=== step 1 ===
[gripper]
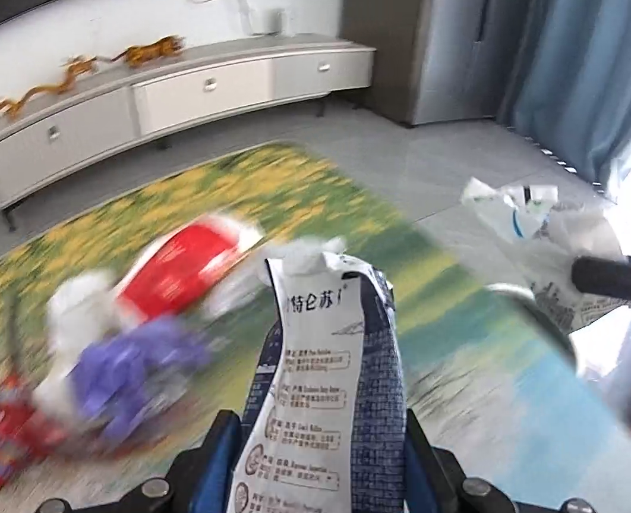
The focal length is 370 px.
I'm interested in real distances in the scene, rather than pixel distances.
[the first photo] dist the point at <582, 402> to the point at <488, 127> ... 2.2 m.
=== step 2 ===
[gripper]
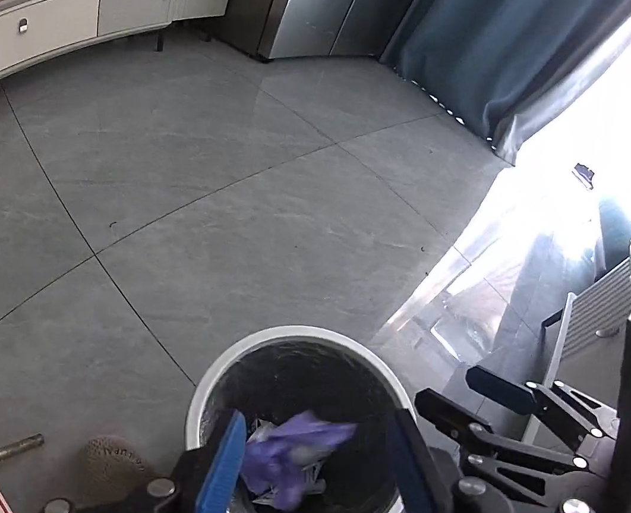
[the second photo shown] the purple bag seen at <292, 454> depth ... 0.4 m.
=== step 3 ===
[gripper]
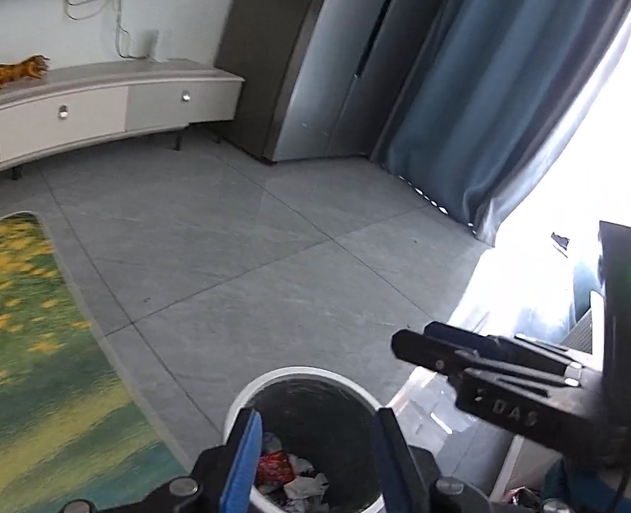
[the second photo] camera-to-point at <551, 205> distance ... 1.6 m.
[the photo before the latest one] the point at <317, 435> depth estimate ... 0.4 m.
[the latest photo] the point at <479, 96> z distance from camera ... 1.7 m.
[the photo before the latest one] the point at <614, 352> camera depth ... 0.5 m.
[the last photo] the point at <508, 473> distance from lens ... 0.6 m.
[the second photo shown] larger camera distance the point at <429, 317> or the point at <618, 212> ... The point at <618, 212>.
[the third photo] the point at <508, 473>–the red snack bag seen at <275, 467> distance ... 0.5 m.
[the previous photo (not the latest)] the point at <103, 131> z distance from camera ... 0.9 m.
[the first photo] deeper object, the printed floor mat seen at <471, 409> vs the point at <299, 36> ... The point at <299, 36>.
